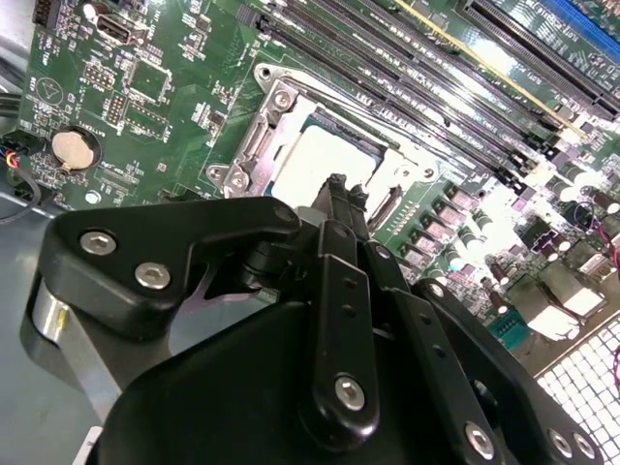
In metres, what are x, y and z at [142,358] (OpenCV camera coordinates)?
(-0.029, 0.023, 0.068)

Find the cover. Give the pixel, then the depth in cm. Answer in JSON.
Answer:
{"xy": [254, 145], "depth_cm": 18.5}

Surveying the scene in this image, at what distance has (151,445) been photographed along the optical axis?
4.9 centimetres

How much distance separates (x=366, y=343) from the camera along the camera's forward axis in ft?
0.246

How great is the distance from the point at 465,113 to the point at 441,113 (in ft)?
0.037

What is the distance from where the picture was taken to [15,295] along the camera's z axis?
162 mm

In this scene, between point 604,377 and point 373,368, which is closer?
point 373,368

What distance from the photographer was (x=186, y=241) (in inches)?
3.27

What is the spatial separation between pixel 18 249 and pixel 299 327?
0.549 ft

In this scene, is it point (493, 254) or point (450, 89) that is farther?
point (493, 254)

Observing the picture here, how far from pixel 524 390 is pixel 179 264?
8.2 cm

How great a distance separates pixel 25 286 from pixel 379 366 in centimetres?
16.4

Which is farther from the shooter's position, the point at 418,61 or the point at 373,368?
the point at 418,61

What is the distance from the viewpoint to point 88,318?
0.226ft

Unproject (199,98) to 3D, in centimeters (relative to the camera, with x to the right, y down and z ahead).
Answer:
(-5.1, -6.2, 18.0)

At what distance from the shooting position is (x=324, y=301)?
0.081m

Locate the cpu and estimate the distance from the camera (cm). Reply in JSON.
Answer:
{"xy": [320, 160], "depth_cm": 18.4}

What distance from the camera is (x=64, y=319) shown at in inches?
2.79

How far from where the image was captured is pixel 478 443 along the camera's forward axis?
0.208 feet
